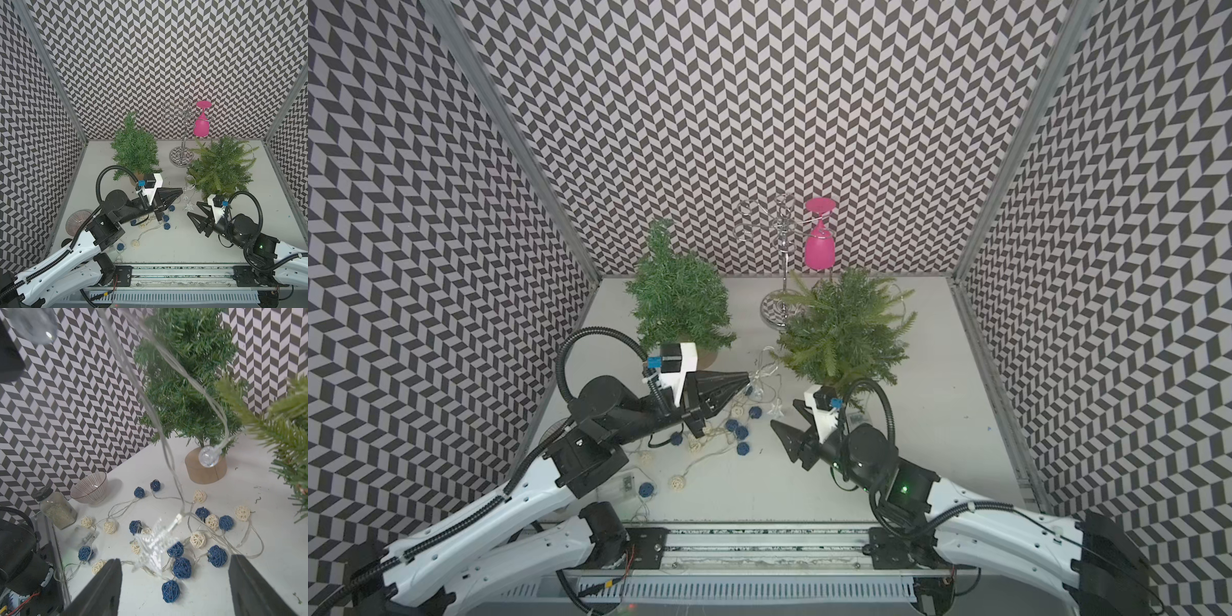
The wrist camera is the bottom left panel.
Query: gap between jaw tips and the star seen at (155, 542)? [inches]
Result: ~10.9in
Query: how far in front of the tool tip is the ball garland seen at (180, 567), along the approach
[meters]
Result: ~0.123m
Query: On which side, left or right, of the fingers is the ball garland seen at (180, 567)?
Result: Right
